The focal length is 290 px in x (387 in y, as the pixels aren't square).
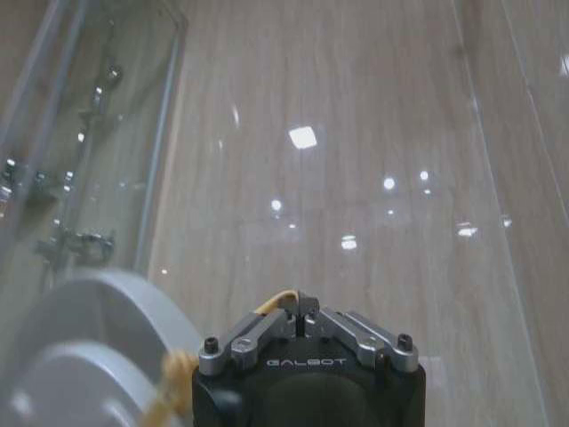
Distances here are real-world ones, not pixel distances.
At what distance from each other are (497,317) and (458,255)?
0.423 ft

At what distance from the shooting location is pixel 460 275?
2.294ft

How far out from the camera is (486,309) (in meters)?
0.66

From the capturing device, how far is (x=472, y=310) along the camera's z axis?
673 millimetres

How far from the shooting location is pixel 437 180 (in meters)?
0.78

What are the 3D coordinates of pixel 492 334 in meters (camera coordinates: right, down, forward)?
(0.470, 0.196, 0.645)

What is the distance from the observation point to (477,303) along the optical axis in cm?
67.1

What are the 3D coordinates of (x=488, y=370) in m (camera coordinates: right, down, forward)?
(0.451, 0.250, 0.631)

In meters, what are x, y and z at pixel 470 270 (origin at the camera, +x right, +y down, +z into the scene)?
(0.452, 0.094, 0.694)

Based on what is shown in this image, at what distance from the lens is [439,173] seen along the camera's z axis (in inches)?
31.00

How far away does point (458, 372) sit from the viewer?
65.1 cm

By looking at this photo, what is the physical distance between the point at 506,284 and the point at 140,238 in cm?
112.2

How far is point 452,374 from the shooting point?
65.5 cm

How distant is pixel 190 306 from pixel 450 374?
0.74 metres

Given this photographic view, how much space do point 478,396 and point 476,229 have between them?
0.958ft

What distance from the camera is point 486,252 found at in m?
0.69
